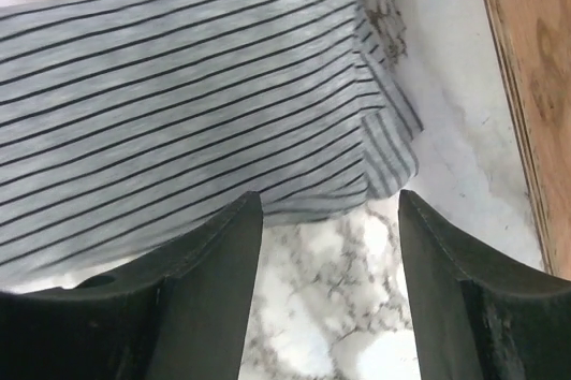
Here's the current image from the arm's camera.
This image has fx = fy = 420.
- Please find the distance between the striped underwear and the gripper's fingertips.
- Approximately 70 millimetres
